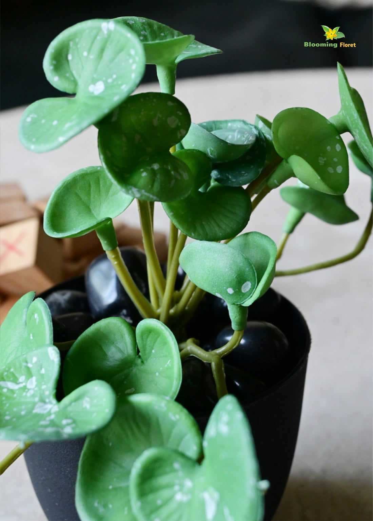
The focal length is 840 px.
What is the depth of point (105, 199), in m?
0.30
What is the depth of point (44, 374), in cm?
26.8
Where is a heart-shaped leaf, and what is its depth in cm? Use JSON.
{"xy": [84, 75], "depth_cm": 25.7}
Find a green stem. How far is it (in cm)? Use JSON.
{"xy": [151, 246], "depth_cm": 32.0}
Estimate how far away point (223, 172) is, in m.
0.30
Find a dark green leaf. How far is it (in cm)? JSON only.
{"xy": [146, 147], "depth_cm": 26.7}
